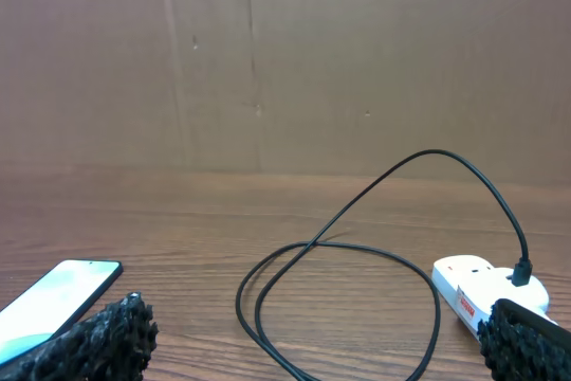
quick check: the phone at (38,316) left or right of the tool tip Left!
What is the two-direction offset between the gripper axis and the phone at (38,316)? Move the gripper 10.6 in left and 6.7 in down.
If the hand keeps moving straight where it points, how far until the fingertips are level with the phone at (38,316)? I'd say 6.6 in.
